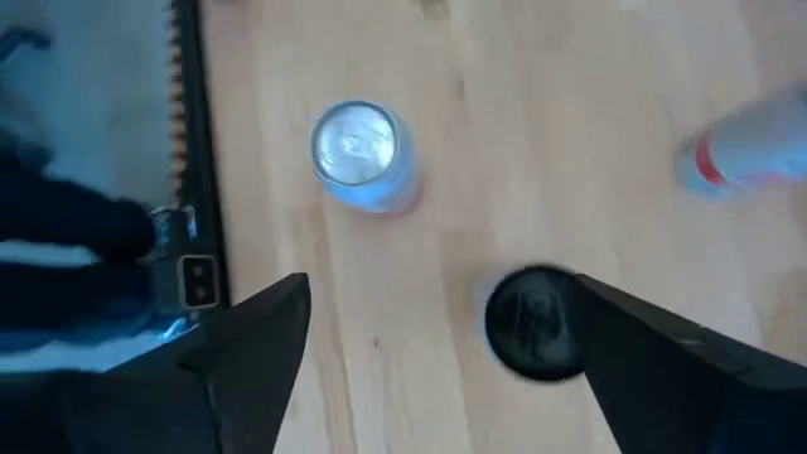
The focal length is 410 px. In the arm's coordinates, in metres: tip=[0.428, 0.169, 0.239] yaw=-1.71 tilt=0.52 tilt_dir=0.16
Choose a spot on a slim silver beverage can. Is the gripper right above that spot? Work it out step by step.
Slim silver beverage can: at (362, 146)
Where the gripper would land: (463, 286)
Offset right in the picture ~ -0.054 m
Offset up in the picture ~ 0.082 m
Picture right, in the arm's axes = (cos(yaw), sin(yaw)) = (cos(-1.71), sin(-1.71)) = (-0.139, -0.990)
Picture up, in the arm's axes = (-sin(yaw), cos(yaw)) = (0.990, -0.139)
Move = offset right * picture right + offset up * picture up = -0.054 * (-0.139, -0.990) + 0.082 * (0.990, -0.139) = (0.089, 0.042) m
Goal = tip + move = (0.428, 0.169) + (0.089, 0.042) = (0.517, 0.211) m
Distance to move = sqrt(0.089**2 + 0.042**2) = 0.098 m
Lined up (within 0.02 m)? 0.098 >= 0.02, so no
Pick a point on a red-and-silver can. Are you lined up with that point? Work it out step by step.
Red-and-silver can: at (747, 155)
Where the gripper would land: (463, 286)
Offset right in the picture ~ 0.181 m
Offset up in the picture ~ 0.083 m
Picture right, in the arm's axes = (cos(yaw), sin(yaw)) = (cos(-1.71), sin(-1.71)) = (-0.139, -0.990)
Picture up, in the arm's axes = (-sin(yaw), cos(yaw)) = (0.990, -0.139)
Move = offset right * picture right + offset up * picture up = 0.181 * (-0.139, -0.990) + 0.083 * (0.990, -0.139) = (0.057, -0.191) m
Goal = tip + move = (0.428, 0.169) + (0.057, -0.191) = (0.485, -0.022) m
Distance to move = sqrt(0.057**2 + (-0.191)**2) = 0.199 m
Lined up (within 0.02 m)? 0.199 >= 0.02, so no
